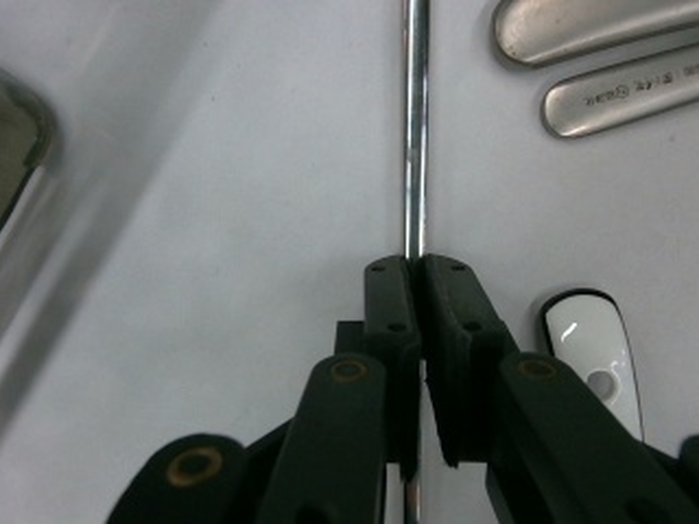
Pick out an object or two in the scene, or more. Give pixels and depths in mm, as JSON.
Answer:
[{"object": "metal chopstick", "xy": [416, 132], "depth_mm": 106}]

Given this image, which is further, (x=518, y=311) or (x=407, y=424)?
(x=518, y=311)

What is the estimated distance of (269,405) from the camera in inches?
4.45

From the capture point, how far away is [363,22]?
10.5 cm

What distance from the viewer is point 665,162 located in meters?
0.103

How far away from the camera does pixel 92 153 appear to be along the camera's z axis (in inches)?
4.36

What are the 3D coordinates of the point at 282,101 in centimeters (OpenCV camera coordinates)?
(-1.5, -3.6, 10.7)

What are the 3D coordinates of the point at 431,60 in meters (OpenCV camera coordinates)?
(0.018, -0.045, 0.105)

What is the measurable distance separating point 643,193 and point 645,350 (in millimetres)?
37

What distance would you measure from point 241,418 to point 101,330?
39 millimetres

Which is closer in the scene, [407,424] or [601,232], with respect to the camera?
[407,424]

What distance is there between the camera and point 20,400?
0.382ft

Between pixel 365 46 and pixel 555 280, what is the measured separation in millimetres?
68

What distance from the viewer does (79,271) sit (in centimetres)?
11.3

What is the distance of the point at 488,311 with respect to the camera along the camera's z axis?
0.075 m

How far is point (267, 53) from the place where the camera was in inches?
4.19
